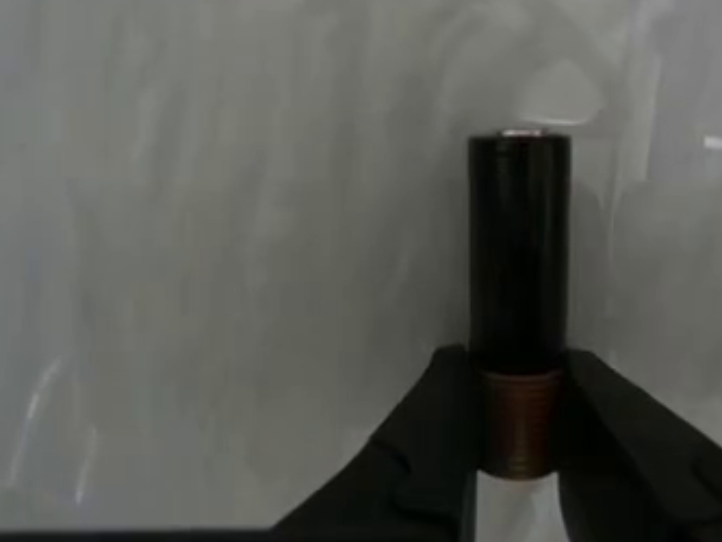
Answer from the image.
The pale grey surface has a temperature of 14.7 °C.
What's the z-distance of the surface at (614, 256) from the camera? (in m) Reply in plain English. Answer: Roughly 0.097 m.
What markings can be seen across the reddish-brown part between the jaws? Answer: Fine horizontal lines
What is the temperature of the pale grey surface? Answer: The pale grey surface is at 14.7 °C.
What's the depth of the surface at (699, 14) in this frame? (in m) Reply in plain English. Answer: About 0.088 m.
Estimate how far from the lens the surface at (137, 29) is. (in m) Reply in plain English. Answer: It's roughly 0.093 m from the lens.
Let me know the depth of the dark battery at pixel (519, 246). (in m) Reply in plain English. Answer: About 0.086 m from the camera.
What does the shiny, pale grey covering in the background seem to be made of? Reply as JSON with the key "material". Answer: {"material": "plastic"}
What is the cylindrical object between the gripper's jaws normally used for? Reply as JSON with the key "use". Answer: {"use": "powering electronic devices"}
